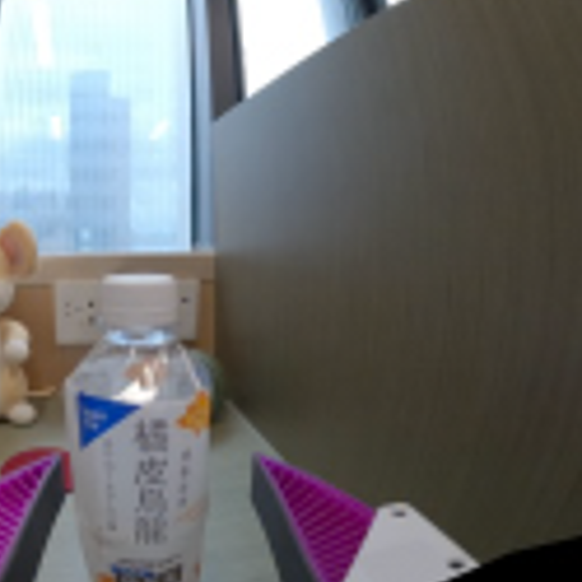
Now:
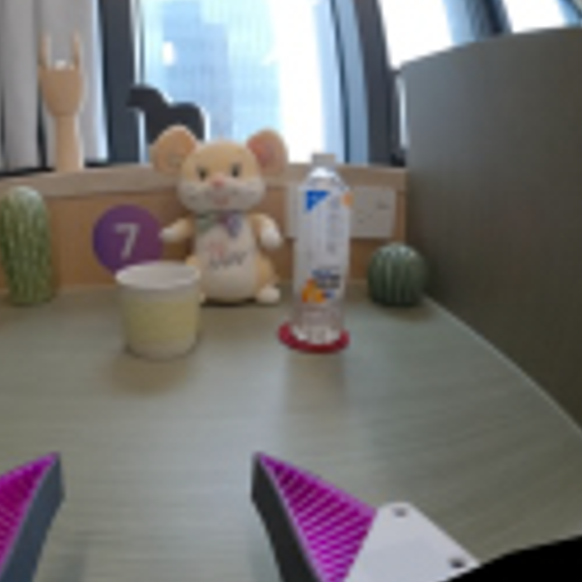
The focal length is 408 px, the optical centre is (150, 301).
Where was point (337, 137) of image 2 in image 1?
[187, 218]
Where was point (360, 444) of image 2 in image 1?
out of view
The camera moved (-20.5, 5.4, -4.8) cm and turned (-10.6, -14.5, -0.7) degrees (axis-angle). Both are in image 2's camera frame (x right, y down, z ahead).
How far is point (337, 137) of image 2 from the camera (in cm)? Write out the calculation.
Same point in image 1: (187, 218)
Lens distortion: too large to triangulate
Estimated depth ≈ 118.8 cm
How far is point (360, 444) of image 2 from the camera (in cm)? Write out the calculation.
Same point in image 1: out of view, so can't triangulate
Estimated depth ≈ 27.5 cm
